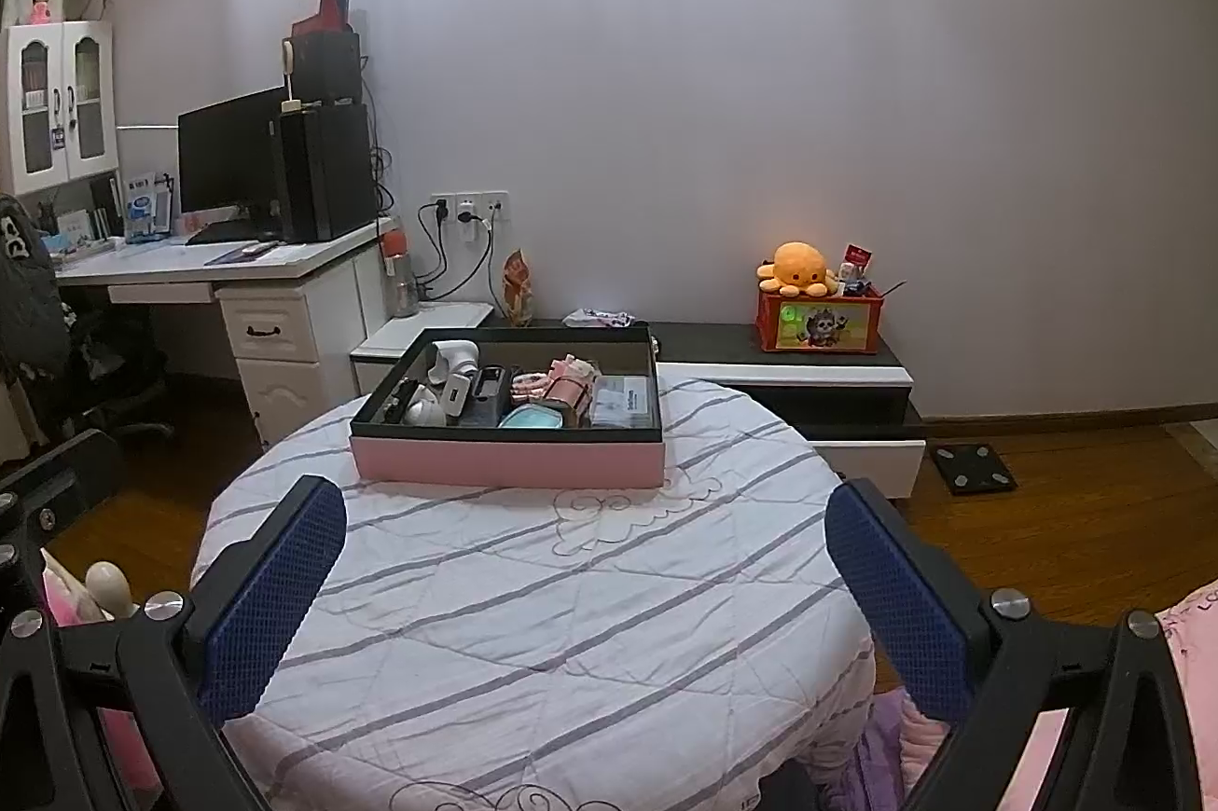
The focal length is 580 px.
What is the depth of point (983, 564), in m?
1.104
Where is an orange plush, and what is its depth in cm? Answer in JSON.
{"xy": [796, 268], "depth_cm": 139.7}
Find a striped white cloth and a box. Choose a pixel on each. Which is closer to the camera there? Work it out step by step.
Striped white cloth: pixel (553, 690), depth ~ 28.8 cm
Box: pixel (579, 458), depth ~ 47.6 cm
Depths: 28.8 < 47.6
Closer to the camera: striped white cloth
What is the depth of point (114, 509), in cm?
135.2
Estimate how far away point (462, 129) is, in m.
1.612
